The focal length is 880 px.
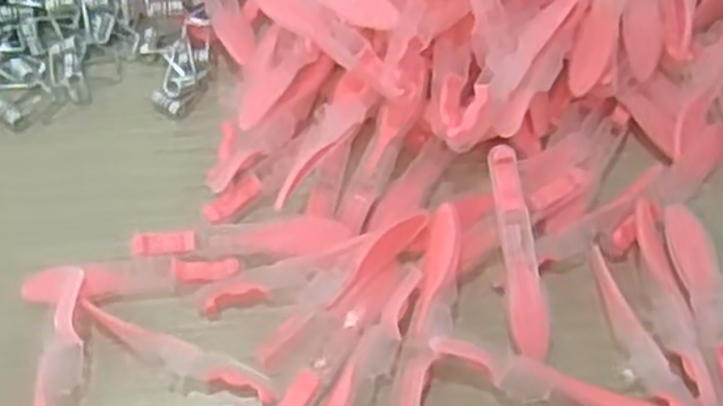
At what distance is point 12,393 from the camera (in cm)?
30.3

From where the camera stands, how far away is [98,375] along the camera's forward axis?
30.7 cm

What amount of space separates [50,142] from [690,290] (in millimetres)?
254

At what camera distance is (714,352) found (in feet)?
1.01

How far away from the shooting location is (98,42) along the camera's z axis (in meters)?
0.38

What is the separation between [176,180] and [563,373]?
0.16 metres

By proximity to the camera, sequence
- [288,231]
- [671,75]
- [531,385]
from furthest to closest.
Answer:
[671,75] → [288,231] → [531,385]

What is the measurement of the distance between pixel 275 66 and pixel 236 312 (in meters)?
0.10

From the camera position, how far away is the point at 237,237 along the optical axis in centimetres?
32.3

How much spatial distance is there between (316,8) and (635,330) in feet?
0.56

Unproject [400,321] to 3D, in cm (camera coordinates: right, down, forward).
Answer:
(1.4, 4.2, 31.0)

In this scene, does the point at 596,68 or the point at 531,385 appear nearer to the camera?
the point at 531,385

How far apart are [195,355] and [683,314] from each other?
0.17 metres

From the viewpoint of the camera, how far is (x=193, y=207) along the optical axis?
0.34 meters

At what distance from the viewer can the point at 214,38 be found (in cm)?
36.7

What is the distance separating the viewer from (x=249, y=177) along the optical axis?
339 millimetres

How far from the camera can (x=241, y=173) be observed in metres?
0.34

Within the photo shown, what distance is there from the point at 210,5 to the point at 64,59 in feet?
0.21

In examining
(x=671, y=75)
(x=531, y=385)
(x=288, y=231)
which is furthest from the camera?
(x=671, y=75)

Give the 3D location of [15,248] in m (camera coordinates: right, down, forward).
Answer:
(-0.130, 0.017, 0.331)

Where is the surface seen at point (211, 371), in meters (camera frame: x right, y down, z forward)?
(-0.051, 0.057, 0.301)

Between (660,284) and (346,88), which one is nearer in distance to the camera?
(660,284)

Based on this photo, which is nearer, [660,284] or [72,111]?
[660,284]
